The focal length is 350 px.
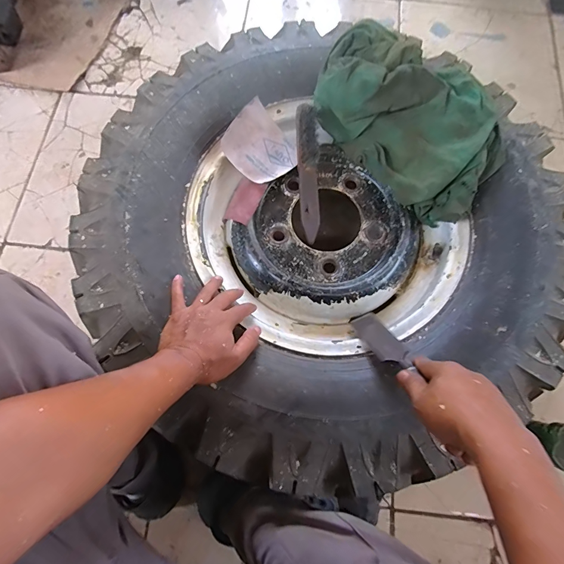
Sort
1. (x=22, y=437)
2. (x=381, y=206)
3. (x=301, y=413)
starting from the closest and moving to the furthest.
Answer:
1. (x=22, y=437)
2. (x=301, y=413)
3. (x=381, y=206)

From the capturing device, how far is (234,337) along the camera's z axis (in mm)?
456

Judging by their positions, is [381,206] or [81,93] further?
[81,93]

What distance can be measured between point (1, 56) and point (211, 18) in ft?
1.681

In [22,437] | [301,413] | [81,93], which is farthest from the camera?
[81,93]

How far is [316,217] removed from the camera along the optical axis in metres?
0.571

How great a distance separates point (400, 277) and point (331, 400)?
22.7 cm

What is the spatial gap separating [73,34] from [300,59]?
67.5 centimetres

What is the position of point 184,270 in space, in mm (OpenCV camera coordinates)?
(-142, -16, 510)

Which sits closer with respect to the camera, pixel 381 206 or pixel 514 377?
pixel 514 377

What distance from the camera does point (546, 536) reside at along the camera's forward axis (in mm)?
205

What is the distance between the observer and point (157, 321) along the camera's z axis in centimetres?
46.6

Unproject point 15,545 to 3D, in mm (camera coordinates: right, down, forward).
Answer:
(-153, 151, 201)

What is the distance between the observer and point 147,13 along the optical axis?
929 millimetres

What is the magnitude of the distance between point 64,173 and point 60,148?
70 mm

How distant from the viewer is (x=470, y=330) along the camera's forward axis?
47.5 cm

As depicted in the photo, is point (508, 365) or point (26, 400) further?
point (508, 365)

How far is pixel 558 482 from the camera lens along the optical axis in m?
0.226

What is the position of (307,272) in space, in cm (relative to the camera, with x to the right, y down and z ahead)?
(4.0, -1.5, 55.3)

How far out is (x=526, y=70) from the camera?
2.883 feet

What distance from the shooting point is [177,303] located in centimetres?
46.3

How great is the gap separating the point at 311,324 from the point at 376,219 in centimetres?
20.4

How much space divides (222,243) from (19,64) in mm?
770
